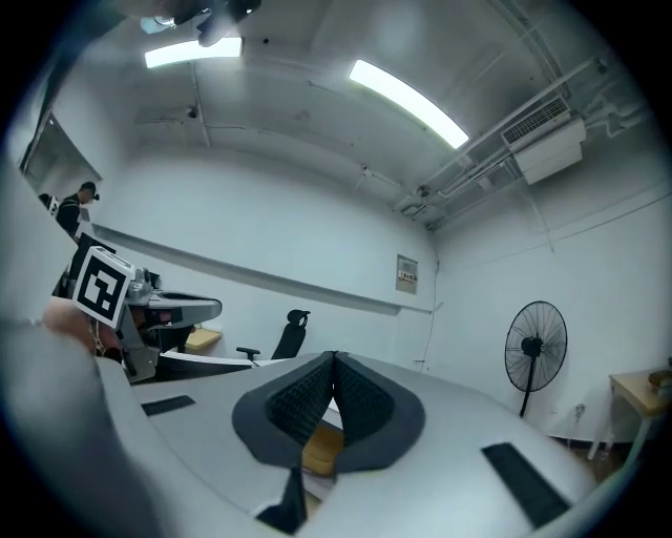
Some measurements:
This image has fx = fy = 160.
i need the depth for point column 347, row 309 The depth is 2049 mm.
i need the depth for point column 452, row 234 The depth is 2440 mm.
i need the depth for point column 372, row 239 The depth is 2275 mm.
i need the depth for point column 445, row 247 The depth is 2534 mm.
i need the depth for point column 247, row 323 The depth is 1584 mm.
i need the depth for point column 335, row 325 The depth is 1954 mm.
